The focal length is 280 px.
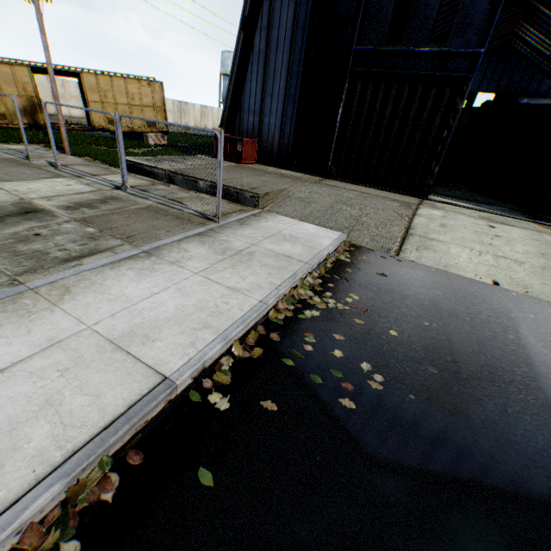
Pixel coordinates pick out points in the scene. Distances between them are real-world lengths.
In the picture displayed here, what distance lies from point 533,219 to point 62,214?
15513 mm

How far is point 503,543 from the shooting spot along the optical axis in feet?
7.17

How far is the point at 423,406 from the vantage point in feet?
10.6

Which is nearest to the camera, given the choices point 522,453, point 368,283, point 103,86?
point 522,453

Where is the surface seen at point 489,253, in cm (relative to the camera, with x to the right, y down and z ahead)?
(576, -59, 741)

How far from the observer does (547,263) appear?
7.09 metres

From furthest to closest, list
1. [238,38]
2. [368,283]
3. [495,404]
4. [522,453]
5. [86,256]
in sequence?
[238,38], [368,283], [86,256], [495,404], [522,453]

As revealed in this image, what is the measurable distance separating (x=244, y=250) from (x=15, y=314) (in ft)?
12.3

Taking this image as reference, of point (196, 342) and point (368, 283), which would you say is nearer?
point (196, 342)

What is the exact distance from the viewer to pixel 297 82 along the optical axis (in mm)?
12828

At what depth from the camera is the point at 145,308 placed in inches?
151

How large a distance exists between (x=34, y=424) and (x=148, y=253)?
3.44 m

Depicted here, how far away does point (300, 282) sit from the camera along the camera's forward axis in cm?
522

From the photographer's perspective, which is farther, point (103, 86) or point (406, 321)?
point (103, 86)

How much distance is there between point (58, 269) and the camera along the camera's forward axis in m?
4.41

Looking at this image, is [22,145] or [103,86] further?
[103,86]

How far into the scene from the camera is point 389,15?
10.3m

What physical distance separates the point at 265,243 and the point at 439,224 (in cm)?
567

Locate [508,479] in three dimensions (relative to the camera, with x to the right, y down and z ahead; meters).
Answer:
(2.22, 1.95, 2.62)

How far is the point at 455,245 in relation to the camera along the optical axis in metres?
7.69

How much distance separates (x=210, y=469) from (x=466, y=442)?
263 cm

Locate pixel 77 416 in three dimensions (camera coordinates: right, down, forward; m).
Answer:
(-1.74, 1.24, 2.43)

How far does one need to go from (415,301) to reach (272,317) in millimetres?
2990
